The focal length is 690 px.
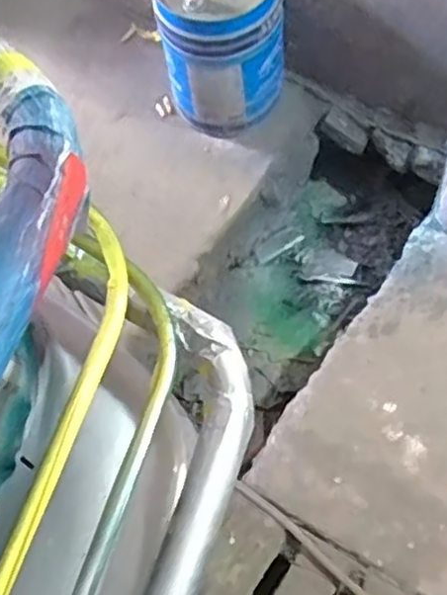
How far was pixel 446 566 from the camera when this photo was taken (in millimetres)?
1240

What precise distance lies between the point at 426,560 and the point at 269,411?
0.533m

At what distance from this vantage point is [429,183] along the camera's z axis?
1851mm

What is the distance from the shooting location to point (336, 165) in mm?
1959

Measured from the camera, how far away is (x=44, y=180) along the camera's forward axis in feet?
1.111

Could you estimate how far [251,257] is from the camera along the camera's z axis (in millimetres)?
1786

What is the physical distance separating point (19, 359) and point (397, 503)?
0.997 m

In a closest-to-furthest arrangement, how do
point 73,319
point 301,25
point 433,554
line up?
point 73,319 < point 433,554 < point 301,25

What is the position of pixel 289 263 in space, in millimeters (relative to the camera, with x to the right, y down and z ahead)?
(181, -92, 1903)

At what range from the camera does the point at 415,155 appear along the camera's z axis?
1.825 m

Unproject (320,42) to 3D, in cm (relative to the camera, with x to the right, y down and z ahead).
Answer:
(23.5, -61.2, 170.4)

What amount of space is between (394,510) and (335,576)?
169 mm

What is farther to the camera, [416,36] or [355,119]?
[355,119]

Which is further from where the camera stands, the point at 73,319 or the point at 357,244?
the point at 357,244

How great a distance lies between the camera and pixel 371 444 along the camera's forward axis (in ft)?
4.465

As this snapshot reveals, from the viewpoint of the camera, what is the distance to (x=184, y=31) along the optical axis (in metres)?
1.542

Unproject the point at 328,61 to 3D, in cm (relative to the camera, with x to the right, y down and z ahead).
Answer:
(25.9, -57.7, 173.7)

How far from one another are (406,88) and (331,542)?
3.541ft

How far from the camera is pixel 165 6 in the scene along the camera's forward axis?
60.09 inches

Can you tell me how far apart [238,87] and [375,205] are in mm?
554

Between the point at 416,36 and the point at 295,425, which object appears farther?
the point at 416,36

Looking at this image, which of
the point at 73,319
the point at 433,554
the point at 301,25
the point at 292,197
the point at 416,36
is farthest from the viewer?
the point at 292,197

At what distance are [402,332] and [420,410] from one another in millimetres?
209
